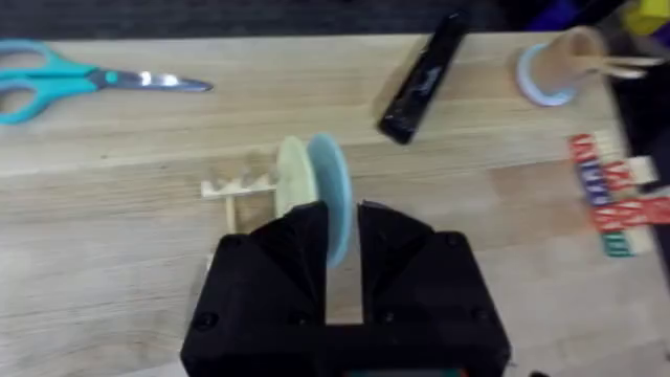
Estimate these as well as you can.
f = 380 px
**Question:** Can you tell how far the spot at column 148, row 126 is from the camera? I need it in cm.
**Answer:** About 37.4 centimeters

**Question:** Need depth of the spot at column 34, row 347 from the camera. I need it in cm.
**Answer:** About 31.2 centimeters

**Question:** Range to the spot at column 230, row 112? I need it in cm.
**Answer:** About 39.5 centimeters

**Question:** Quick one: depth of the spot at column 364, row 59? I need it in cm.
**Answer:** About 44.4 centimeters

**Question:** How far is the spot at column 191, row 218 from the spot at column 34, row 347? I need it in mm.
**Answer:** About 157 millimeters

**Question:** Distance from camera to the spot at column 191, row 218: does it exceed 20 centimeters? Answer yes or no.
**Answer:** Yes

